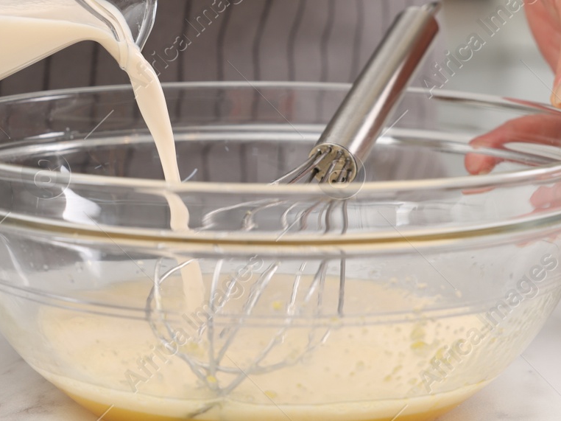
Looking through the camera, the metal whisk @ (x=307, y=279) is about 50.5 cm away.
